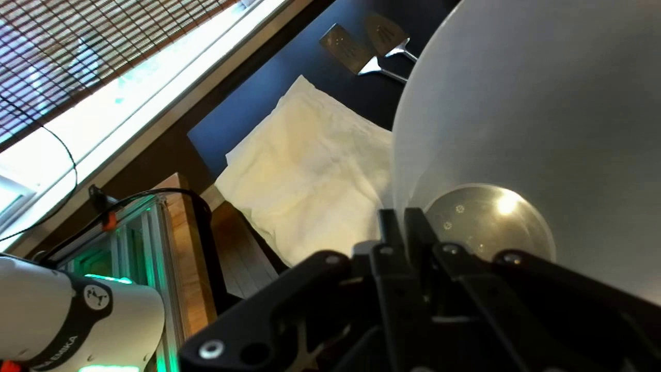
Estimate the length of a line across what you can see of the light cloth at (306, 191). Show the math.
Real span ≈ 24.4 cm
Opposite edges: (263, 237), (371, 123)
Apparent span = sqrt((371 - 263)^2 + (237 - 123)^2) = 157 px
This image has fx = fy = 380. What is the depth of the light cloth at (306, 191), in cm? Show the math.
Depth = focal length * real span / apparent span = 380 * 24.4 / 157 = 59.1 cm
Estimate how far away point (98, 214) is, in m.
0.741
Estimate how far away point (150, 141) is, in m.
1.335
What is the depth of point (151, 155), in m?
1.375
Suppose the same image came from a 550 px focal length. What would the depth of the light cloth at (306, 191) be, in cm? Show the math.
Depth = focal length * real span / apparent span = 550 * 24.4 / 157 = 85.5 cm
